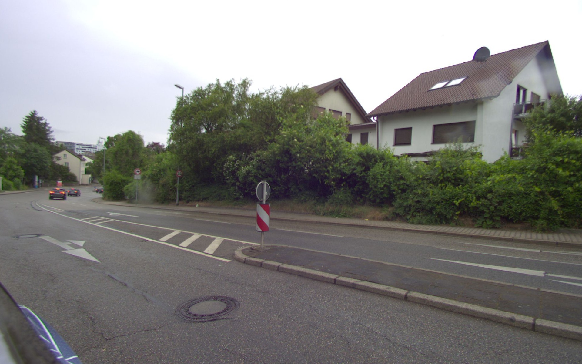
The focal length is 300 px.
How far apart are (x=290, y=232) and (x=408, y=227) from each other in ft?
16.4

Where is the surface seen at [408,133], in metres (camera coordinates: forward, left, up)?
(24.00, -9.66, 3.64)

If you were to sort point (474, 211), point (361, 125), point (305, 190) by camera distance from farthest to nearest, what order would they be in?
point (361, 125) > point (305, 190) > point (474, 211)

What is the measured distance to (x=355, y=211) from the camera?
1537cm

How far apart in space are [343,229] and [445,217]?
4309 millimetres

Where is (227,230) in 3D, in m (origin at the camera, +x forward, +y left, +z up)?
(11.09, 2.18, -1.76)

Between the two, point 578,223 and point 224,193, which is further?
point 224,193

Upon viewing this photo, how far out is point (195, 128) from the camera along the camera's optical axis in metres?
23.2

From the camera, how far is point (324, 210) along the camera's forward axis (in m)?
16.4

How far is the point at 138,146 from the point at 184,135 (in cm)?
2845

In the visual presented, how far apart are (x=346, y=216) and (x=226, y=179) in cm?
1291

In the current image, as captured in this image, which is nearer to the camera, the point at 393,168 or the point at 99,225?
the point at 99,225

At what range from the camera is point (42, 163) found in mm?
79602

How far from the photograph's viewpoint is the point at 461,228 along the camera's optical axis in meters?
11.5

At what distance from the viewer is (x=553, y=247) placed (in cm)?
889

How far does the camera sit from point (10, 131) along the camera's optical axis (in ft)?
252

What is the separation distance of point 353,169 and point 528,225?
293 inches

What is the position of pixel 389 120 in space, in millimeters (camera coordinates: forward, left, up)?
(25229, -8615, 4870)

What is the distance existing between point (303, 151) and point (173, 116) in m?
13.2

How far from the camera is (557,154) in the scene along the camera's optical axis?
34.6ft

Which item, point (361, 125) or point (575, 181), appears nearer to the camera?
point (575, 181)

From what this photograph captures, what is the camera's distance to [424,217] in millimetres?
13021

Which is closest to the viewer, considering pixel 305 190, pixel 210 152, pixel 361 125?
pixel 305 190
